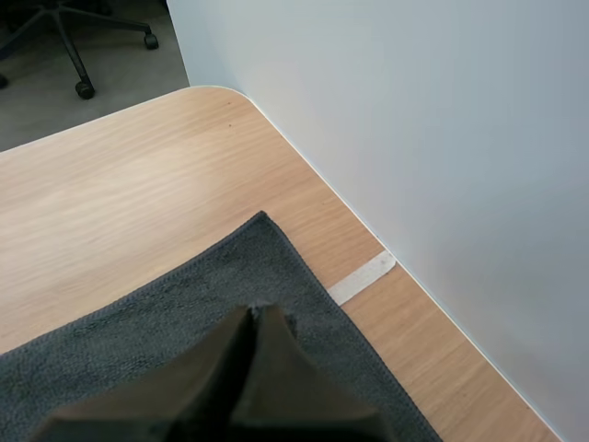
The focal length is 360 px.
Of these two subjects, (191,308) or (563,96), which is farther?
(191,308)

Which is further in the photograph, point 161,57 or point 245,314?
point 161,57

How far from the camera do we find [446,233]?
16.6 cm

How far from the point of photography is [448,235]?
16.5 cm

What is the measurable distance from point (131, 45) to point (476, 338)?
1820mm

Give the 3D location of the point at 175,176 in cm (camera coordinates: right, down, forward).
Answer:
(-8.5, -3.3, 24.5)

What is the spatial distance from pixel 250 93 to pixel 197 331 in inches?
7.46

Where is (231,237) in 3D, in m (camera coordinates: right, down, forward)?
(-0.040, 0.008, 0.211)

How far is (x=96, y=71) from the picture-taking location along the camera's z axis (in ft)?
4.809

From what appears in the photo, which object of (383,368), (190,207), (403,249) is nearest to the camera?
(383,368)

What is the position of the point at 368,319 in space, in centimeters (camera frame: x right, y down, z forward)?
(3.8, 5.2, 19.4)

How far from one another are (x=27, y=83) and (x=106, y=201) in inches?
64.32

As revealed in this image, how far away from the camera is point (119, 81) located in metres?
1.429

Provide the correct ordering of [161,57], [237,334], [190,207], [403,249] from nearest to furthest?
[237,334] < [403,249] < [190,207] < [161,57]

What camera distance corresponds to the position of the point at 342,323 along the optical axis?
0.190 meters

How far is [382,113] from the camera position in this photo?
0.536 ft

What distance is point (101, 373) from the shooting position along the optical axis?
0.172 metres

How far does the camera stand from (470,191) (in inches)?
5.57

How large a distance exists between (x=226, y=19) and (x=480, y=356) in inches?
10.72

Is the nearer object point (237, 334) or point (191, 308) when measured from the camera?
point (237, 334)

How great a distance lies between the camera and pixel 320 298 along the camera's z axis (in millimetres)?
197

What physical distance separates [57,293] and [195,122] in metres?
0.151
